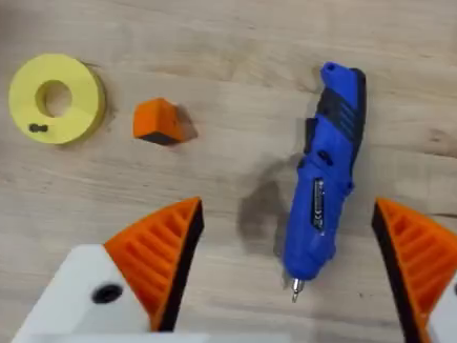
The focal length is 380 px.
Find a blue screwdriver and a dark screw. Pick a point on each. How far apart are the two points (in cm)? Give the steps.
Blue screwdriver: pixel (326, 189), depth ≈ 35.1 cm
Dark screw: pixel (37, 128), depth ≈ 36.8 cm
Offset in the image plane ≈ 28.1 cm
Depth offset = 36.8 - 35.1 = 1.7 cm
Straight-line distance = sqrt(offset in the image plane^2 + depth offset^2) = sqrt(28.1^2 + 1.7^2) = 28.2 cm
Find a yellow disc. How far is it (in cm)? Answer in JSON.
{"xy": [56, 99], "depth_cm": 39.2}
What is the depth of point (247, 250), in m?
0.395
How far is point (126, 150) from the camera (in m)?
0.394
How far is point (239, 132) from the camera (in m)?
0.393
